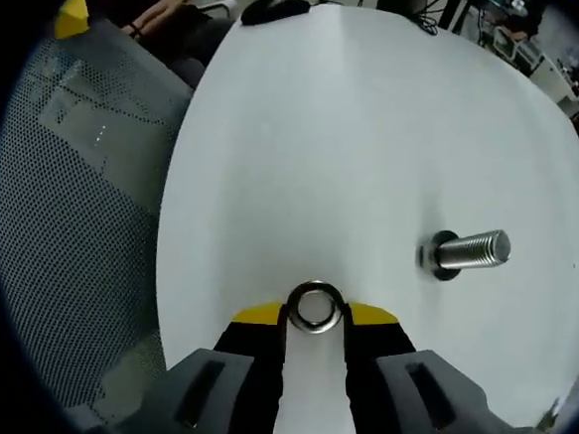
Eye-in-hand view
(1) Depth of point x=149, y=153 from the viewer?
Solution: About 6.7 inches
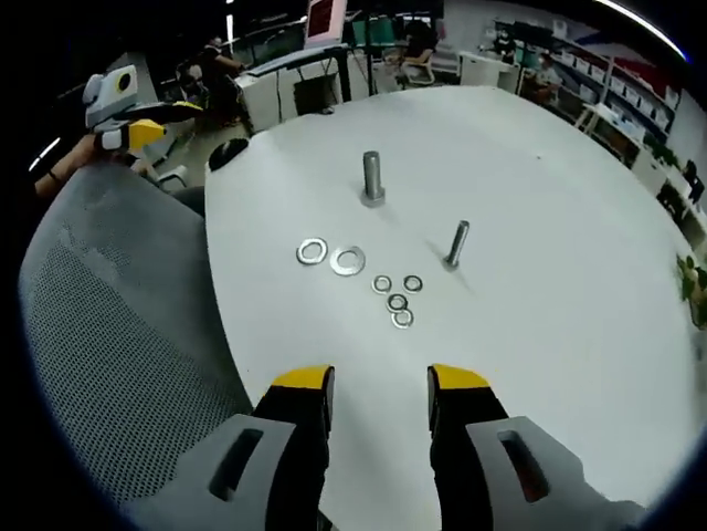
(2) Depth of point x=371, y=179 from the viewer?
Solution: About 10.1 inches
